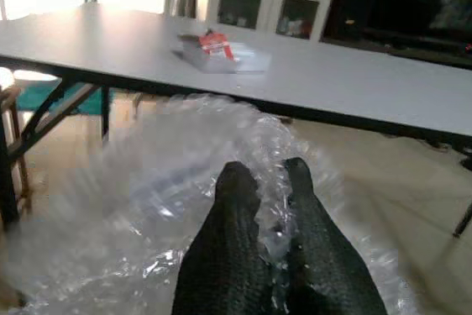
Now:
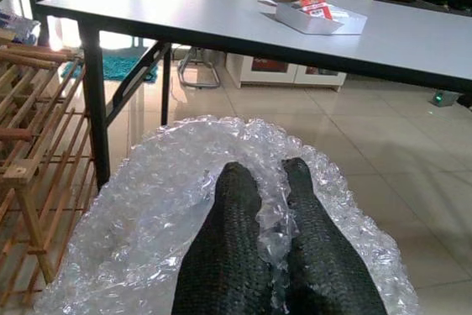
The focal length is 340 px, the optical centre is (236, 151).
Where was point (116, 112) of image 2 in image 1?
[27, 147]
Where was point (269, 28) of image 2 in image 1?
[172, 67]
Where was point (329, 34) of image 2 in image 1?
[231, 72]
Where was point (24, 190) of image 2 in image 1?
out of view
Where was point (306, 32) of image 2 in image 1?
[206, 70]
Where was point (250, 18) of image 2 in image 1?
[157, 57]
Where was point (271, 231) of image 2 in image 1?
on the gripper
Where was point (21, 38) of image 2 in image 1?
out of view
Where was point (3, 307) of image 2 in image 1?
out of view
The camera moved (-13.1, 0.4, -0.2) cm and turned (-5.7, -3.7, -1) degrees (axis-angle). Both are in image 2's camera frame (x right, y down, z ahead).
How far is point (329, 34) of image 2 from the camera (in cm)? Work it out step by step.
Same point in image 1: (231, 72)
Lens distortion: small
Without the rotation = (231, 72) rotated by (5.7, 3.7, 1) degrees = (255, 35)
Shift in x = 255 - 329 = -74 px
Pixels from centre = 255 - 236 = 19 px
Depth = (focal length × move right - pixels from centre × move ahead) / shift = (340 × (-13.1) - 19 × (-0.2)) / (-74) = (-4454 - (-3.8)) / (-74) = -4450.2 / (-74) = 60.1 cm
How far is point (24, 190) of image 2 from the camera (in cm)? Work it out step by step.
Same point in image 1: out of view, so can't triangulate
Depth ≈ 57.3 cm
